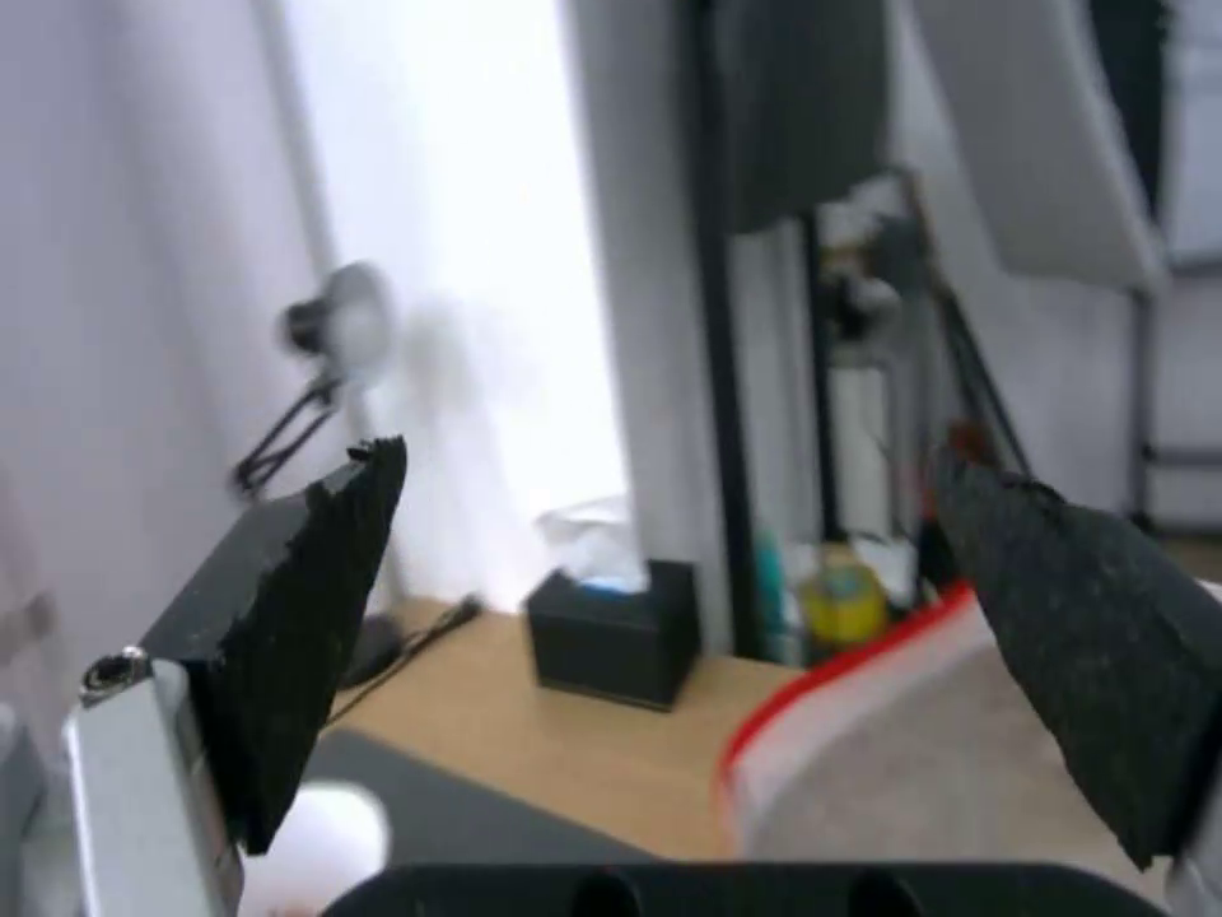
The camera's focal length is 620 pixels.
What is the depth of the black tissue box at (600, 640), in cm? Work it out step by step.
Actual size: about 21.6 cm
Opposite edges: (533, 647), (698, 631)
Size in pixels = sqrt((698 - 533)^2 + (647 - 631)^2) = 166 px
Distance from the camera = focal length * actual size / size in pixels = 620 * 21.6 / 166 = 80.7 cm
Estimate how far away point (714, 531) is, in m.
1.022
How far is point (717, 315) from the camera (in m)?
0.819
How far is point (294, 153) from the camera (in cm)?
101.2
